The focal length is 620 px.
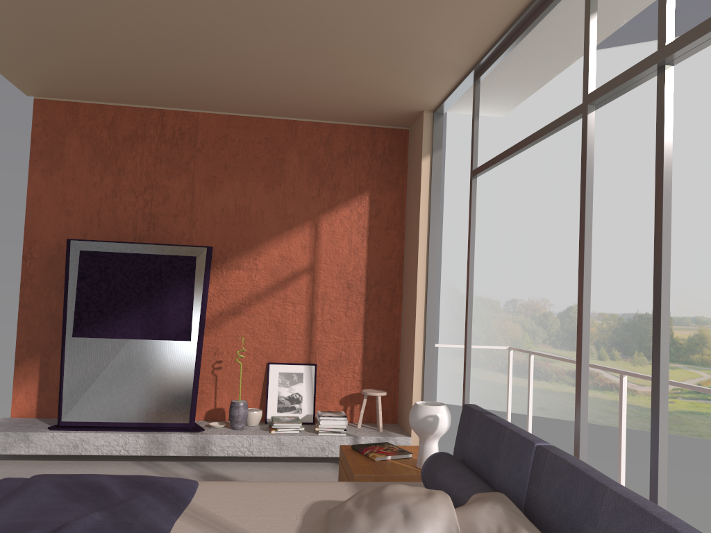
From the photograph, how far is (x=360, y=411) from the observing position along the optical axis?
5875 millimetres

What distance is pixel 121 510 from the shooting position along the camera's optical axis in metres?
2.35

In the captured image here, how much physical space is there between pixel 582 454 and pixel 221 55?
3.51 meters

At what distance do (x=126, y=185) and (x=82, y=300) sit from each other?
116 centimetres

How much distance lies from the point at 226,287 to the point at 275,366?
2.83 ft

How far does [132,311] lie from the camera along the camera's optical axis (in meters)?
5.22

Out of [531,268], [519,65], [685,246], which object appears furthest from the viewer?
[531,268]

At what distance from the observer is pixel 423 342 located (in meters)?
5.40

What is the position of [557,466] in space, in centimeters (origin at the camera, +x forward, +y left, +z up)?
(203, -67, -66)

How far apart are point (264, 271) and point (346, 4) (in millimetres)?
2844

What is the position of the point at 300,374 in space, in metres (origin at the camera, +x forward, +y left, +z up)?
(5.78, 0.52, -1.01)

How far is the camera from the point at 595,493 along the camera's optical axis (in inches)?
70.5

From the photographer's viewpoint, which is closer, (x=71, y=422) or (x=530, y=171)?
(x=71, y=422)

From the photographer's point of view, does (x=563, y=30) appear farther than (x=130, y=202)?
No

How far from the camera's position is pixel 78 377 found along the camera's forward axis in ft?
16.7

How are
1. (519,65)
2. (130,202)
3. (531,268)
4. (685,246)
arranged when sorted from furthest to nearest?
(531,268), (685,246), (130,202), (519,65)

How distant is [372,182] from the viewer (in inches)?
236

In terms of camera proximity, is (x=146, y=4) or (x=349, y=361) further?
(x=349, y=361)

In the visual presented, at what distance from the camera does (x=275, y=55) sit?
14.4 feet

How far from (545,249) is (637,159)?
415cm

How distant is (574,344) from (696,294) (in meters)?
4.02

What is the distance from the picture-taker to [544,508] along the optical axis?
6.72 ft

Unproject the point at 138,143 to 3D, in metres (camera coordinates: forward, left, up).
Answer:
(5.71, 2.01, 1.14)
